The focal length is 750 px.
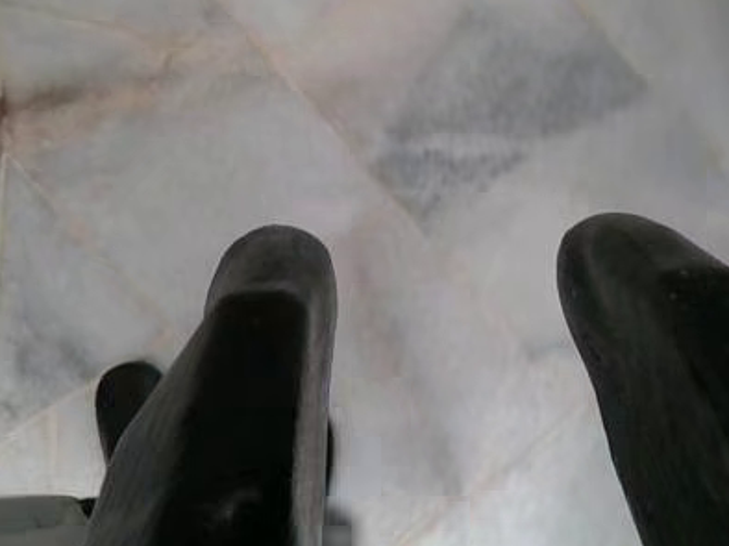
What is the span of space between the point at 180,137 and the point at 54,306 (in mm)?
188

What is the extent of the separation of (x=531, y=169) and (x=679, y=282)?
62.2cm

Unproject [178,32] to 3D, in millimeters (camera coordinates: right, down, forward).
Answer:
(-172, -223, 680)

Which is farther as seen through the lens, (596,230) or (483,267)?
(483,267)

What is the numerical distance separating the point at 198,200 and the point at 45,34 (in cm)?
21.5

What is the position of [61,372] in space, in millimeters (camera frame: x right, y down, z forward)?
(-269, 89, 669)

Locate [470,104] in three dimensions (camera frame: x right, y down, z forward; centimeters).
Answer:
(9.8, -15.5, 68.3)

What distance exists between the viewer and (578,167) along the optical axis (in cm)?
68.3

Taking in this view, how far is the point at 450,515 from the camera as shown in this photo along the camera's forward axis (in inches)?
26.41

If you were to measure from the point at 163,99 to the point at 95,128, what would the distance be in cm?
6.8

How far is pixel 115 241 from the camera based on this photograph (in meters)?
0.67

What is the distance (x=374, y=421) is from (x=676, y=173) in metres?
0.35

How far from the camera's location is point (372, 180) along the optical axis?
26.71 inches

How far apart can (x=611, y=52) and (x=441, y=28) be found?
0.525ft

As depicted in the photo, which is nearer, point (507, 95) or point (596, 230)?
point (596, 230)

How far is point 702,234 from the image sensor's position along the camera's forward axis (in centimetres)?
68.5

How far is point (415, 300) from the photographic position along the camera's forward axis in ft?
2.22

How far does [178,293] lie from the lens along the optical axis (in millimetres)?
671

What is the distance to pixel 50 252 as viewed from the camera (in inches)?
26.47

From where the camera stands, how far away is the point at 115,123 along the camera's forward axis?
2.218 feet
